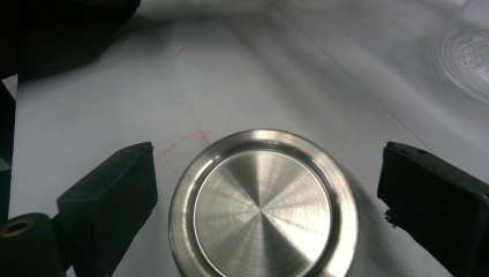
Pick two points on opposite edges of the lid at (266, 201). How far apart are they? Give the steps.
True span ≈ 7.0 cm
Endpoints: (172, 203), (354, 201)
Span in pixels = √((354 − 172)² + (203 − 201)²) = 182 px
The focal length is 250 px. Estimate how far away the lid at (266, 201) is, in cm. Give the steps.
Distance = focal length × true span / span in pixels = 250 × 7.0 / 182 = 9.6 cm
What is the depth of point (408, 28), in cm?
16.2
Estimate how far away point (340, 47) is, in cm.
16.0
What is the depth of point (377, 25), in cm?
16.7
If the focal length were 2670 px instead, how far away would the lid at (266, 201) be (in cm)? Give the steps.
Distance = focal length × true span / span in pixels = 2670 × 7.0 / 182 = 102.7 cm
